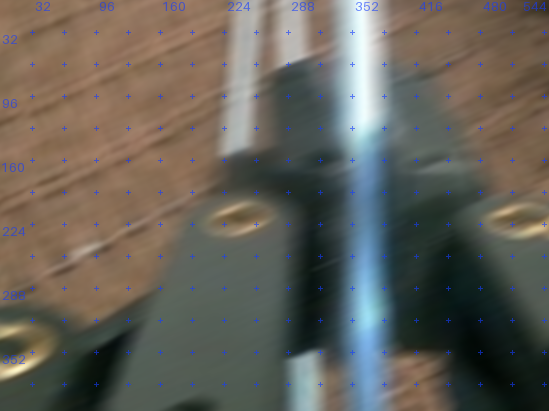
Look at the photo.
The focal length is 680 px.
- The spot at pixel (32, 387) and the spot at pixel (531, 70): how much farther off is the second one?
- by 16.7 cm
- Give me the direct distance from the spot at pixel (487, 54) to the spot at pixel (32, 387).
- Roughly 20.3 cm.
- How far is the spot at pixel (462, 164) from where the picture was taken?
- Looks like 8.6 cm.
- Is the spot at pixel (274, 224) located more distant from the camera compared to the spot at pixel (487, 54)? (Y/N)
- N
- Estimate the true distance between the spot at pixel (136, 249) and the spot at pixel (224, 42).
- Around 7.3 cm.
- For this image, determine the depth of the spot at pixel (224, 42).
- Depth: 21.6 cm.
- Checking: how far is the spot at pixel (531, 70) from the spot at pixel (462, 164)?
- Looks like 15.9 cm.
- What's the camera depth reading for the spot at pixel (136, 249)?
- Close to 19.0 cm.
